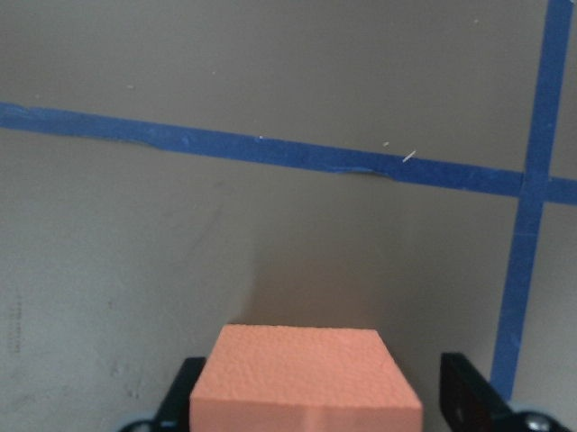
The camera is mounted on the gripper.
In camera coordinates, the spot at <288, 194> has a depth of 162 mm.
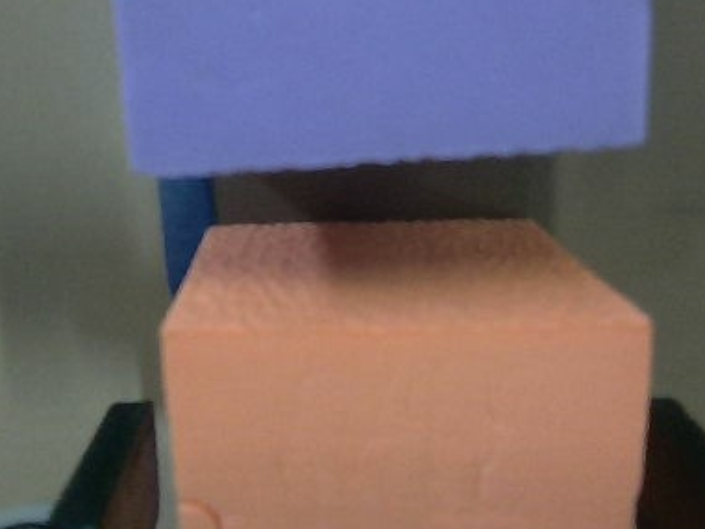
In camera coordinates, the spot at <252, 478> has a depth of 112 mm.
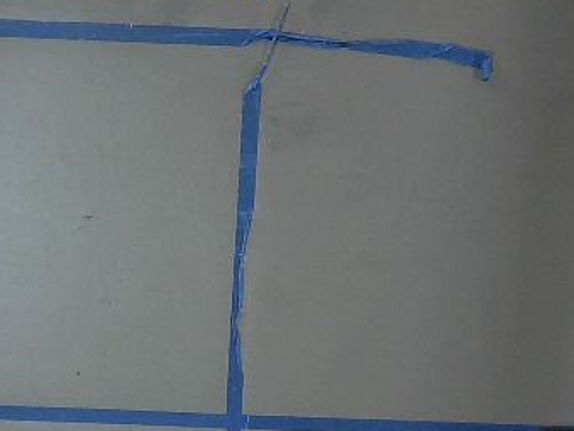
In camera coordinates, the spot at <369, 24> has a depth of 443 mm.
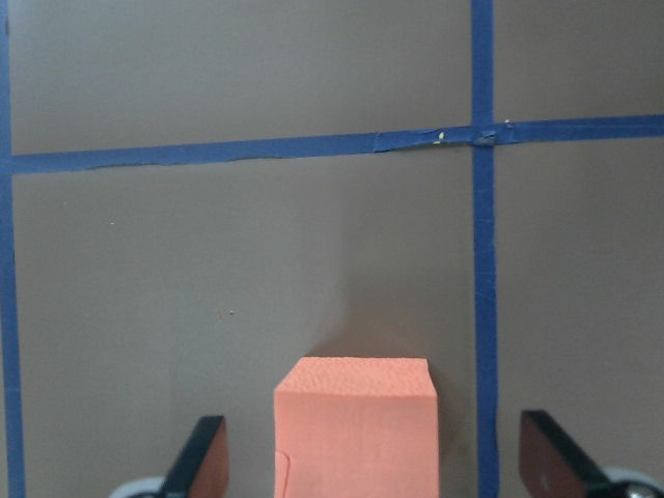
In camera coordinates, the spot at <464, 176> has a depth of 218 mm.
